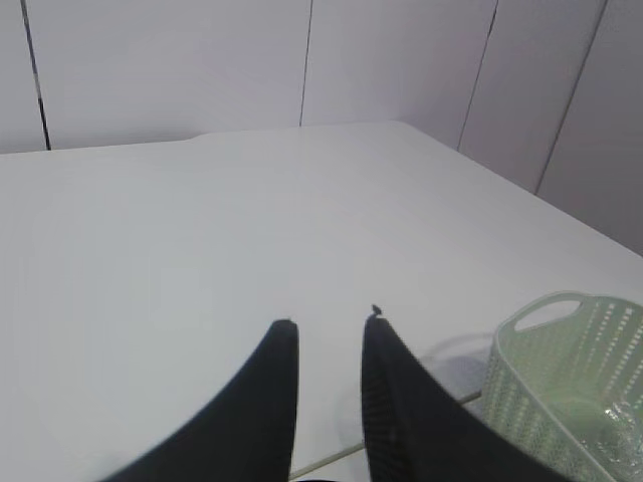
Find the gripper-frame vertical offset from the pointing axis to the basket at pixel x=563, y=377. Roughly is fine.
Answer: down by 0.18 meters
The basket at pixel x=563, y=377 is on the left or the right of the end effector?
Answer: right
